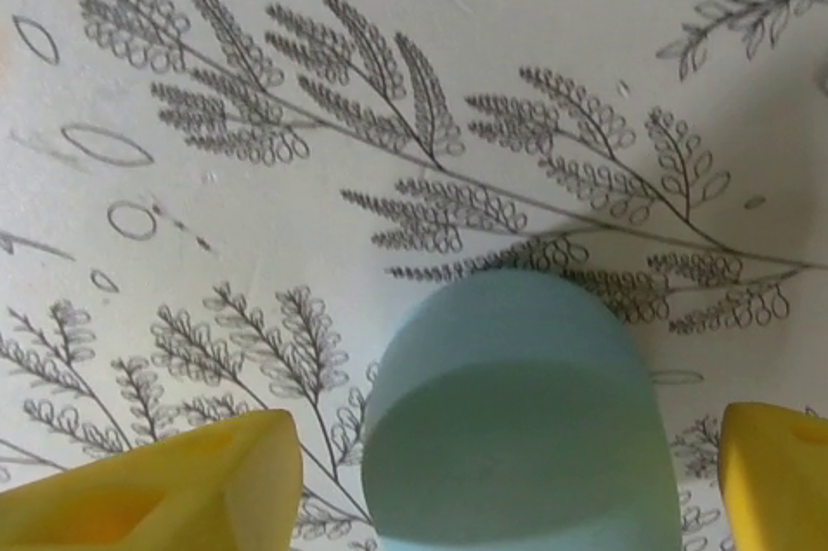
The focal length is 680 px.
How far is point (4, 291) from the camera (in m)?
0.097
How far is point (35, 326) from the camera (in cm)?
10.0
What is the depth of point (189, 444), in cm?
8.0
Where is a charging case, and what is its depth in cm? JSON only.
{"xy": [506, 423], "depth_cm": 8.2}
